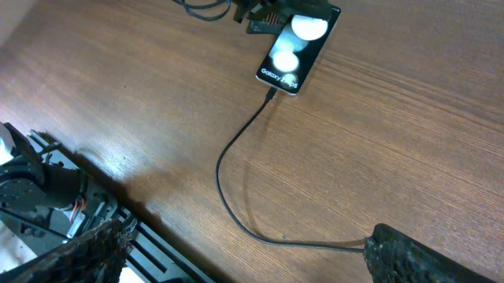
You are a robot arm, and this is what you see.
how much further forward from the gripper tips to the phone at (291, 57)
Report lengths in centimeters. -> 35.4 centimeters
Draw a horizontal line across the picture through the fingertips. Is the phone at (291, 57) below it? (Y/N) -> N
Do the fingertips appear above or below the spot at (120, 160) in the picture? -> below
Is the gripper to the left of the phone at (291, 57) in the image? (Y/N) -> Y
